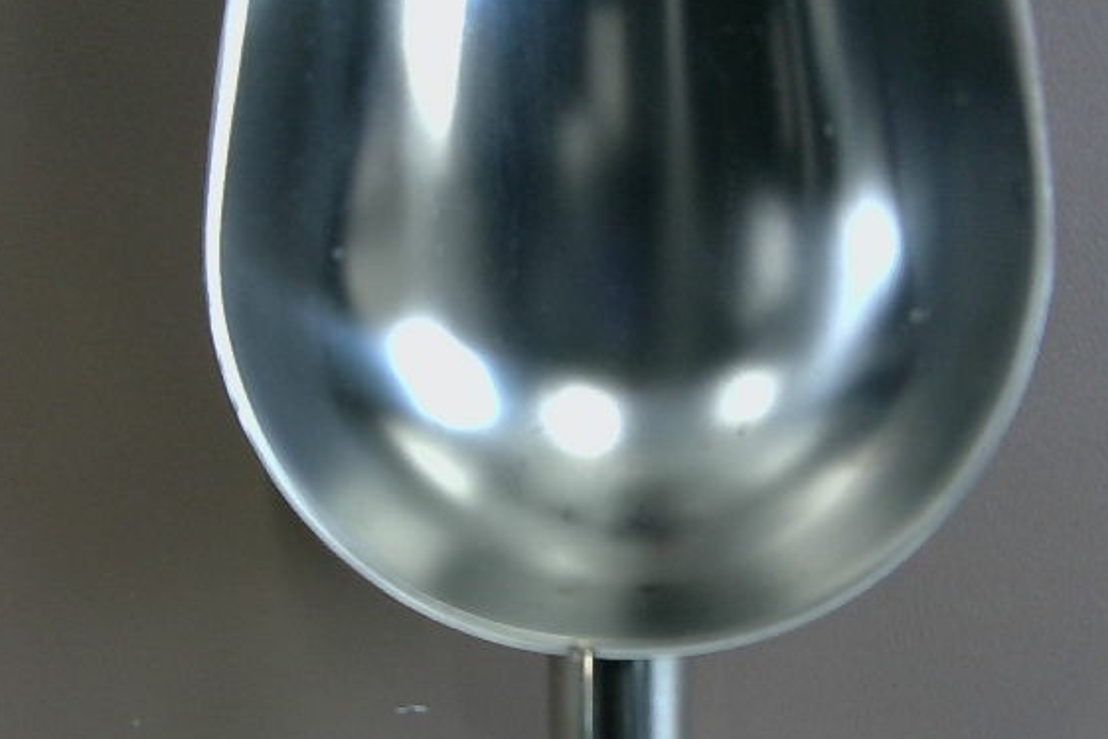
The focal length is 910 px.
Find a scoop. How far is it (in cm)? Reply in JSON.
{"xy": [629, 289], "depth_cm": 11.7}
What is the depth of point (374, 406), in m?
0.113
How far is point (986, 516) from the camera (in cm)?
16.3
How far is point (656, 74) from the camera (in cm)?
11.5
